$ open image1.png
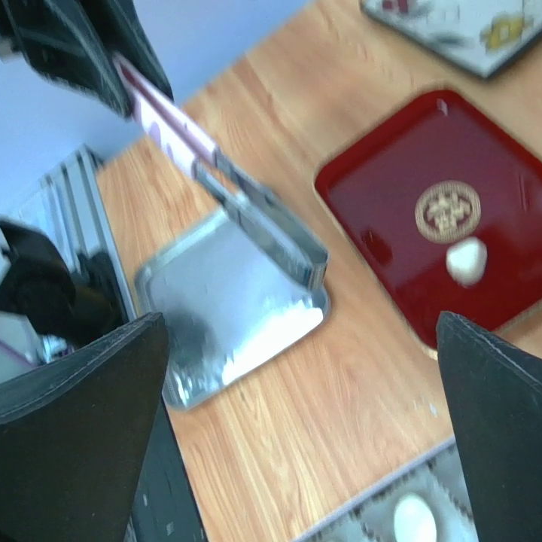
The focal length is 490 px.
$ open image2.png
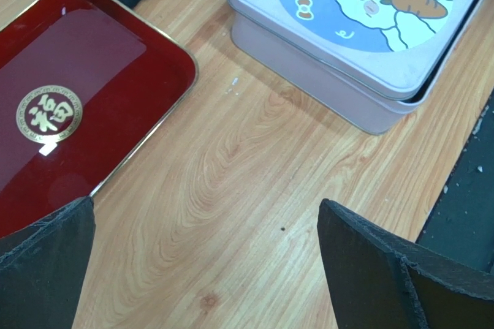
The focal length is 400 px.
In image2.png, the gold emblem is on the left.
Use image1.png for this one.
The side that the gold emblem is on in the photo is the right.
